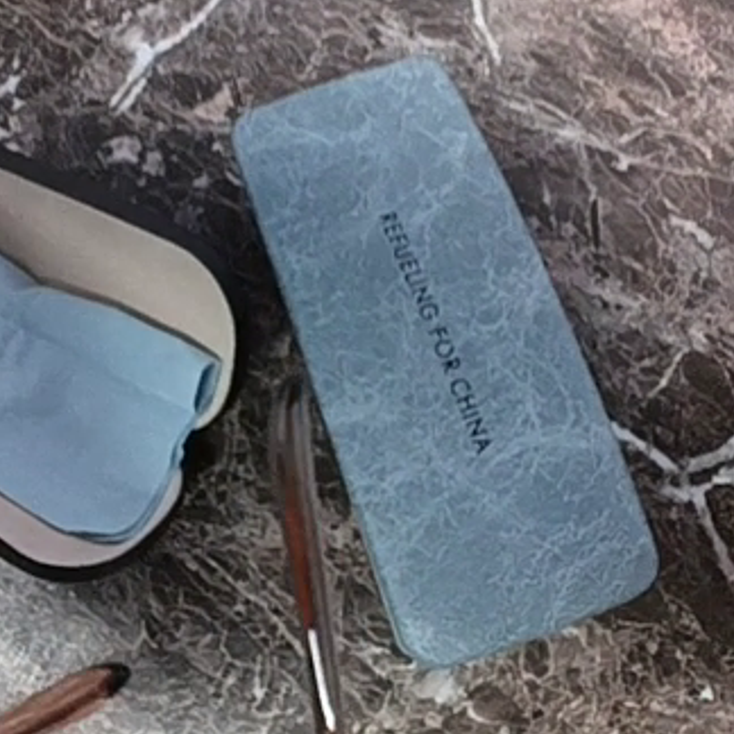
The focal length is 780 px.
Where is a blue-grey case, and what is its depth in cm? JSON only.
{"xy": [506, 533], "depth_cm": 17.8}
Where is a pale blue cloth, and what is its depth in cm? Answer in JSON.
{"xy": [48, 390], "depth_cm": 22.4}
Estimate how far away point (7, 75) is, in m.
0.271
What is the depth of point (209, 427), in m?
0.230
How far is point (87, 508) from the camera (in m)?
0.209
